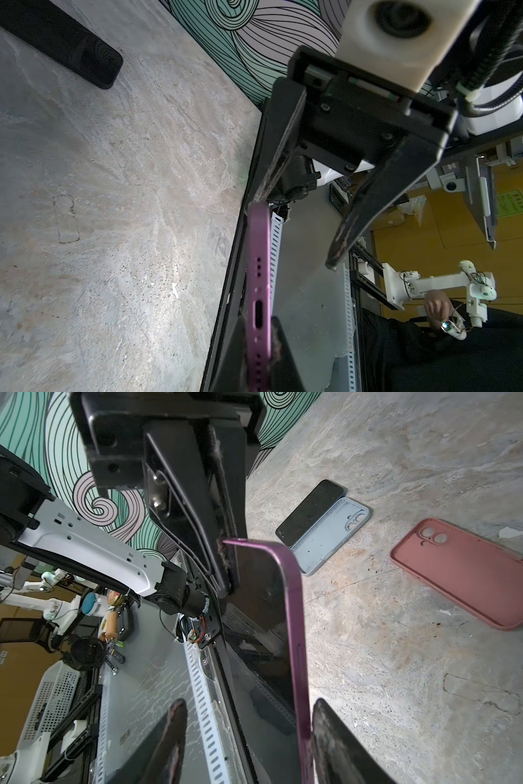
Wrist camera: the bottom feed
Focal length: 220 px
Under 200 millimetres from my fingertips to the pink case at pixel (x=468, y=572)? Answer yes or no. No
